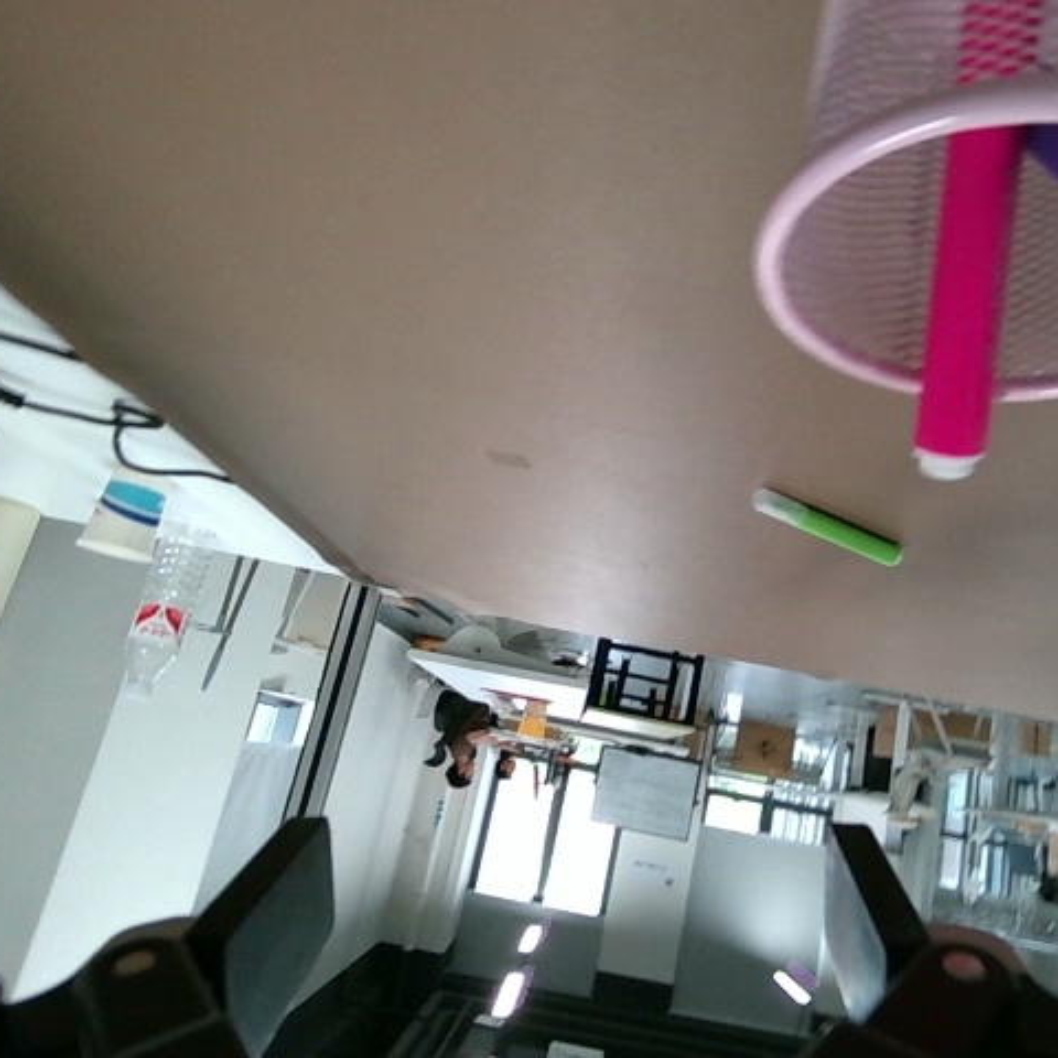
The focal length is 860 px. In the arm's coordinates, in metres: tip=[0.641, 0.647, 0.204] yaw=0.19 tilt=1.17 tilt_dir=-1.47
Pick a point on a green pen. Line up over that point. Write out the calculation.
Green pen: pixel (774, 505)
Spot straight below the gripper: (750, 18)
Offset right in the image ≈ 0.060 m
Offset up in the image ≈ -0.354 m
Image right, in the arm's axes = (cos(yaw), sin(yaw)) = (cos(0.19), sin(0.19)) = (0.982, 0.189)
Image up, in the arm's axes = (-sin(yaw), cos(yaw)) = (-0.189, 0.982)
Move = offset right × image right + offset up × image up = 0.060 × (0.982, 0.189) + (-0.354) × (-0.189, 0.982) = (0.126, -0.336) m
Target = tip + move = (0.641, 0.647) + (0.126, -0.336) = (0.767, 0.311) m
Distance to move = √(0.126² + (-0.336)²) = 0.359 m
Lined up to begin with (within 0.02 m)? 0.359 ≥ 0.02, so no
